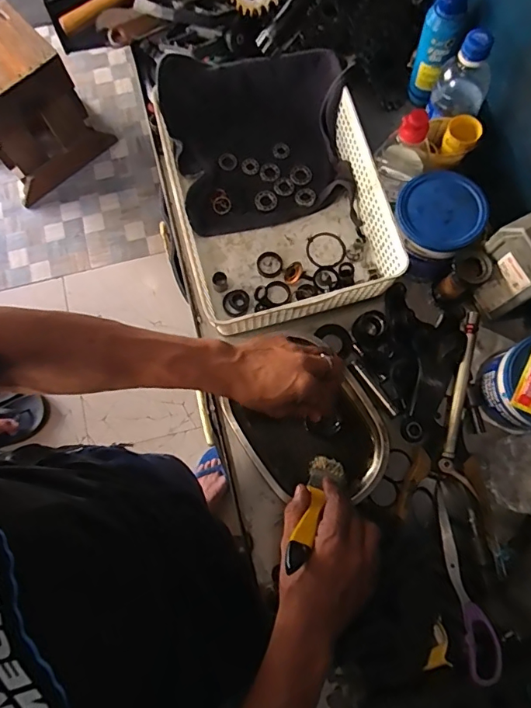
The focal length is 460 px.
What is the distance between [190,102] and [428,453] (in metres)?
0.536

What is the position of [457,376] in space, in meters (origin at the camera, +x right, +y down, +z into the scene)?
(0.233, 0.028, 0.559)

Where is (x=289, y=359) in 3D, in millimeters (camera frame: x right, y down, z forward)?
(26, 6, 484)

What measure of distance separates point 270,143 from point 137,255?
1.006 meters

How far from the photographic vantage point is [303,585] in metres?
0.427

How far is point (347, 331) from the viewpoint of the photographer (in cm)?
60.5

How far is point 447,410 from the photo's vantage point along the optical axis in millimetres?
571

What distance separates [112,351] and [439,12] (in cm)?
54.5

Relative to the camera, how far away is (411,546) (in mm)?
518

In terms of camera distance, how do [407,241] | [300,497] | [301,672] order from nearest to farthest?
[301,672], [300,497], [407,241]

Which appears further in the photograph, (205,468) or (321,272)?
(205,468)

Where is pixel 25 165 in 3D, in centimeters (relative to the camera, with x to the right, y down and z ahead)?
(-75.6, -59.2, 145.4)

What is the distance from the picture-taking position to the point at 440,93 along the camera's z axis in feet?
1.943

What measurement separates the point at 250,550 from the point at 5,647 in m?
0.332

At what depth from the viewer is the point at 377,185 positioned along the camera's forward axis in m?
0.576

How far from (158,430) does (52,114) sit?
997 mm

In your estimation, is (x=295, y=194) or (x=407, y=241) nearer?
(x=407, y=241)

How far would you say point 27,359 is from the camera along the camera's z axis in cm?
40.4

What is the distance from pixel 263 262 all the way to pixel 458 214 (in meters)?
0.244

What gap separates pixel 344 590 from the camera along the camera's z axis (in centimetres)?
42.8

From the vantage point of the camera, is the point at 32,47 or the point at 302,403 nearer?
the point at 302,403

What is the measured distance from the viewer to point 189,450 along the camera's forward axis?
1.405 metres

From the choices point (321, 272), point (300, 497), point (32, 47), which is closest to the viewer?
point (300, 497)
